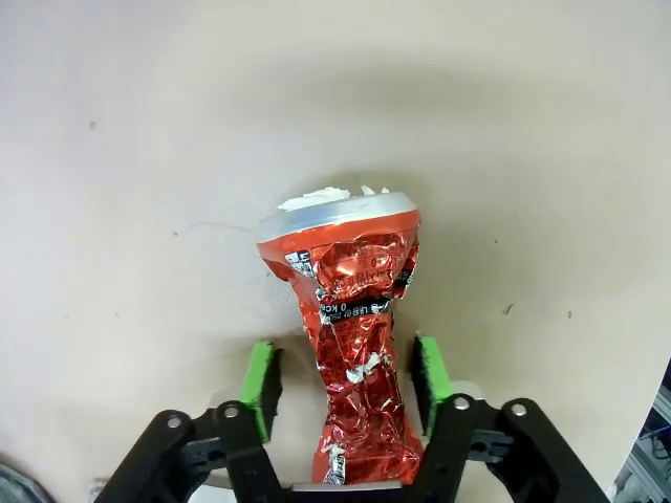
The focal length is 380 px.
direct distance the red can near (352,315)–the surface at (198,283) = 8.2 cm.
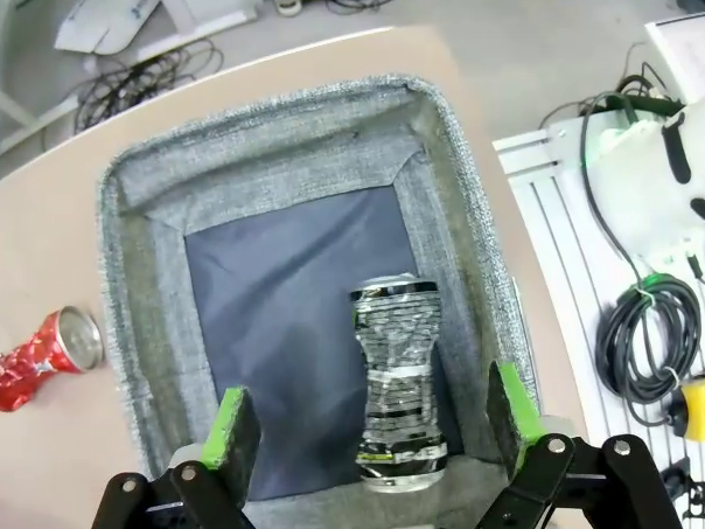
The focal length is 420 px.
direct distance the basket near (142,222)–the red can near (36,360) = 13.5 cm.
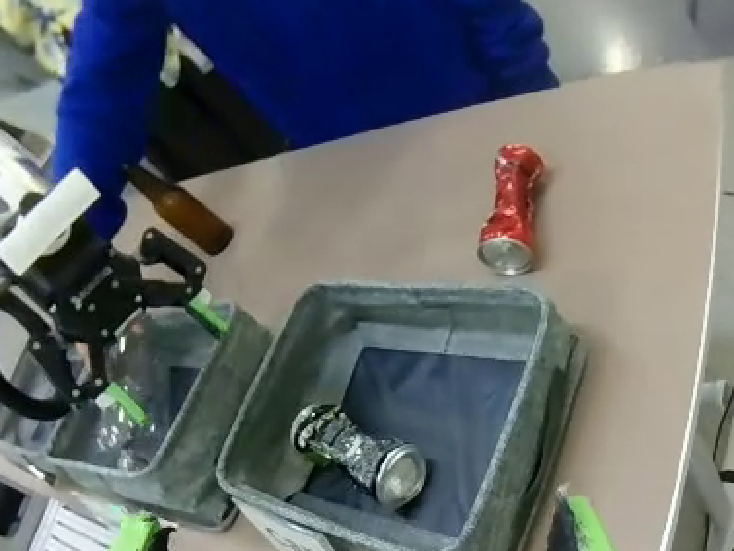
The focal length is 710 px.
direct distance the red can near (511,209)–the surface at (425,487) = 26.7 cm.
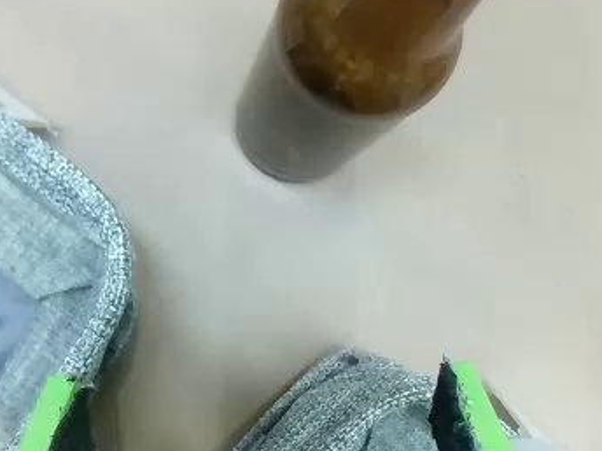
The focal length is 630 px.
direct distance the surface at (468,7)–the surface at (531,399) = 22.0 cm.
